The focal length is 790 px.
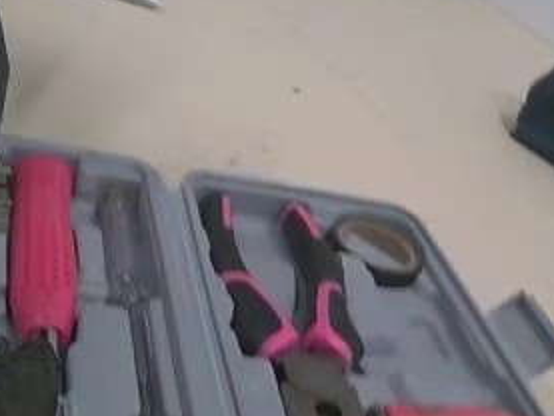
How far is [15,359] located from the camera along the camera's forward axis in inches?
3.38

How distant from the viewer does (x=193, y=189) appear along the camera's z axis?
1.095 feet

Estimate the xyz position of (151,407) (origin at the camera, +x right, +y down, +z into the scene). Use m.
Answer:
(-0.038, 0.059, 0.231)

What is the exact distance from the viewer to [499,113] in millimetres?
633

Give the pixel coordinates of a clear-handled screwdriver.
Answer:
[139,319]

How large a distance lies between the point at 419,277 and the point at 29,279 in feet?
0.565

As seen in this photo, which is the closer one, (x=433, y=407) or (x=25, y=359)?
(x=25, y=359)

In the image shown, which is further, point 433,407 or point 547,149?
point 547,149

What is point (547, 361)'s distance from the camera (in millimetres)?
295

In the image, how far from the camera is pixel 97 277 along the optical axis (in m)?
0.275

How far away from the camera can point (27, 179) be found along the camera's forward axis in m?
0.298

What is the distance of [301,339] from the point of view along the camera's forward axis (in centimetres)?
27.7

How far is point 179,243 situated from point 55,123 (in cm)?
12.0

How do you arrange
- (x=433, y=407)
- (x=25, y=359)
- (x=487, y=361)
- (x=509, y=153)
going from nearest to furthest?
(x=25, y=359) < (x=433, y=407) < (x=487, y=361) < (x=509, y=153)

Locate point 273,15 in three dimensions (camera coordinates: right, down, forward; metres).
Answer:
(-0.004, -0.153, 0.644)

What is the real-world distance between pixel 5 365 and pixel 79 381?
0.151m

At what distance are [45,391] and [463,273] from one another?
0.317 meters

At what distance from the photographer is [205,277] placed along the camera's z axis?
287mm
